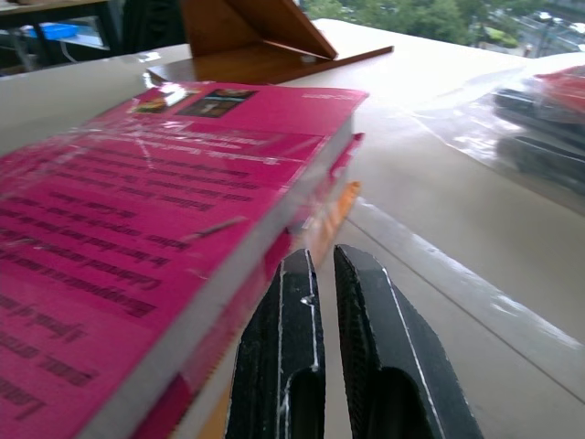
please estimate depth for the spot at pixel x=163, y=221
11.8 centimetres
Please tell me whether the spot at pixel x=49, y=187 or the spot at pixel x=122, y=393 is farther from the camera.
The spot at pixel x=49, y=187
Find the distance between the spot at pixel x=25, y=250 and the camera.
11.3 centimetres
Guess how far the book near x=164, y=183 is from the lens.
13.4 centimetres
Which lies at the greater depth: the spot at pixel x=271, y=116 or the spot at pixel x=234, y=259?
The spot at pixel x=271, y=116
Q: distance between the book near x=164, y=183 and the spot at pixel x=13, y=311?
6.2 centimetres
